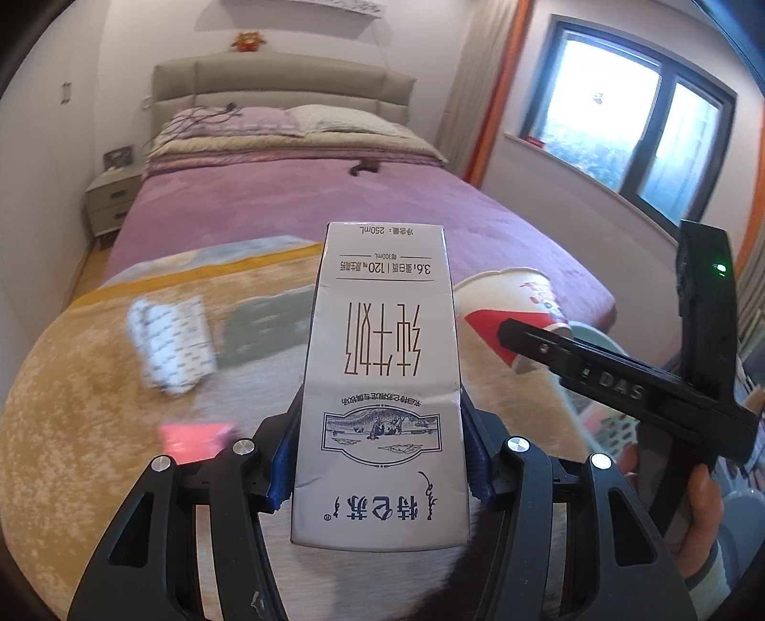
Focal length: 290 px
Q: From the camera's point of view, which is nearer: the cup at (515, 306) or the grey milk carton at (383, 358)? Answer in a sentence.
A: From the camera's viewpoint, the closer of the cup at (515, 306) and the grey milk carton at (383, 358) is the grey milk carton.
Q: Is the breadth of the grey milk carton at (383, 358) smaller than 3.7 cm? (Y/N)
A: N
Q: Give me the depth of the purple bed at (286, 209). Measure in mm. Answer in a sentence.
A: From where the picture was taken, the purple bed at (286, 209) is about 815 mm away.
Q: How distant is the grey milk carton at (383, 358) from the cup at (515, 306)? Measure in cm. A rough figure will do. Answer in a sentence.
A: The real-world distance between the cup at (515, 306) and the grey milk carton at (383, 358) is approximately 12 cm.
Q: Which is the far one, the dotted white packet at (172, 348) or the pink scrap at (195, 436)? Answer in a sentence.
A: Depth comparison of the dotted white packet at (172, 348) and the pink scrap at (195, 436): the farther is the dotted white packet.
